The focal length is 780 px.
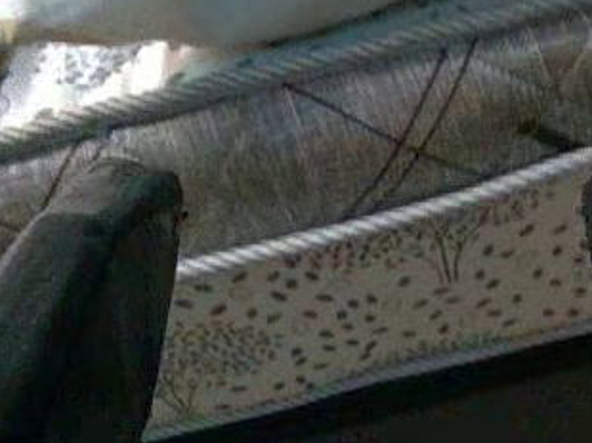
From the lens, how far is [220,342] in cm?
37.4

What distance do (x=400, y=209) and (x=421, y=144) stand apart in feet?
0.10

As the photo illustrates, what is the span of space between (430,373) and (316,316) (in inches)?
4.19

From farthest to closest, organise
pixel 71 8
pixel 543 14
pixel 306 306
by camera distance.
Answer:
pixel 306 306 → pixel 543 14 → pixel 71 8

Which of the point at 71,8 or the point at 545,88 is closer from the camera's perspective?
the point at 71,8

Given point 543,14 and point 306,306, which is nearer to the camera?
point 543,14

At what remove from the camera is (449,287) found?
1.195ft

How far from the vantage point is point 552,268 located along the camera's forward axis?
364 mm

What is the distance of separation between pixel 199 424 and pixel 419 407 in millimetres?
128

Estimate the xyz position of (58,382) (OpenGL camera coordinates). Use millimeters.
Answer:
(-19, -13, -64)

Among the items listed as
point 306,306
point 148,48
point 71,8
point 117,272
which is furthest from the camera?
point 306,306

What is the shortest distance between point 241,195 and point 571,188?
0.14 m

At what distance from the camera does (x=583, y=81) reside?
0.29 meters

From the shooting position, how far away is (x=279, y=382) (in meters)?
0.41

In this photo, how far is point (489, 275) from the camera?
36.2 cm

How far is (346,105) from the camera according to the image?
28.8cm

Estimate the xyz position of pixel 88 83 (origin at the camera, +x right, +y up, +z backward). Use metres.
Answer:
(-0.083, 0.056, -0.312)

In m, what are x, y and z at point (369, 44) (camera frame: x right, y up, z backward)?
(0.027, 0.065, -0.279)

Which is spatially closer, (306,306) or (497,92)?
(497,92)

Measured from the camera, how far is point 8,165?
298 mm

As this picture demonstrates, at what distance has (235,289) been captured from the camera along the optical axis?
341 millimetres

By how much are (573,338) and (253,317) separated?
0.633 ft

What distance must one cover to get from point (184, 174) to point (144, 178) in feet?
0.68
